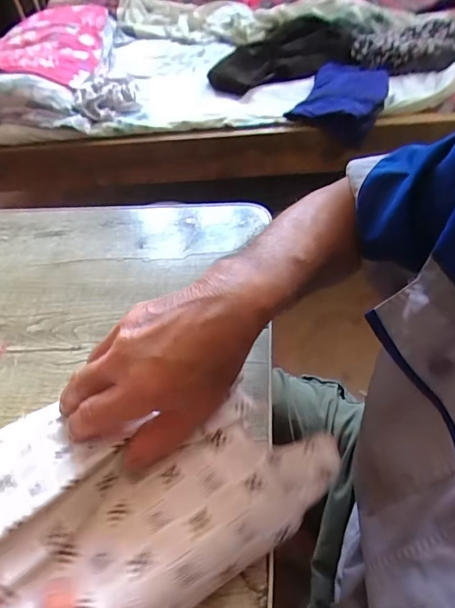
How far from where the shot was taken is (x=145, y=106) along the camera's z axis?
3.631ft

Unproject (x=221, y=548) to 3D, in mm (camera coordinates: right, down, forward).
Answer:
(-4, 146, 249)

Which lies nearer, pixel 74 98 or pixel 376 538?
pixel 376 538

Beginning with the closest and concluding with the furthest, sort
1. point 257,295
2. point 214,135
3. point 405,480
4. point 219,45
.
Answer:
point 257,295
point 405,480
point 214,135
point 219,45

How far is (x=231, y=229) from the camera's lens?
0.497 metres

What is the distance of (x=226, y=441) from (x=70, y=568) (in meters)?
0.121

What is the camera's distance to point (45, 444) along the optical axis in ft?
0.989

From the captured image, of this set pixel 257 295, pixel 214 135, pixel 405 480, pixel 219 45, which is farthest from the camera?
pixel 219 45

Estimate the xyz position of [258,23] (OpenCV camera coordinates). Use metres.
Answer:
(0.095, -0.869, 1.293)

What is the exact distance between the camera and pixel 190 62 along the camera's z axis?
122.5 centimetres

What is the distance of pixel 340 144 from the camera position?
1.014m

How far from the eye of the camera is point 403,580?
0.954 feet

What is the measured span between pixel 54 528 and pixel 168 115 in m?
1.032

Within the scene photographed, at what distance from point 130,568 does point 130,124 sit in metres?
1.032

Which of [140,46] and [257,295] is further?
[140,46]

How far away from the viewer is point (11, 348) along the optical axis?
1.345 ft

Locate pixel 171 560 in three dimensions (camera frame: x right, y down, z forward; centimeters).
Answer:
(-3.3, 14.9, 24.3)

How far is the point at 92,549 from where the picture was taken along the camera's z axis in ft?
0.845

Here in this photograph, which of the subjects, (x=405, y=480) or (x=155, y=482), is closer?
(x=155, y=482)

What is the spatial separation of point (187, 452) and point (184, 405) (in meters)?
0.043

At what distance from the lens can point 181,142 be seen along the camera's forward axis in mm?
1018

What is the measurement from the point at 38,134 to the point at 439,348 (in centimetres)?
106.9

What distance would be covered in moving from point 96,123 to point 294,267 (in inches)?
34.90
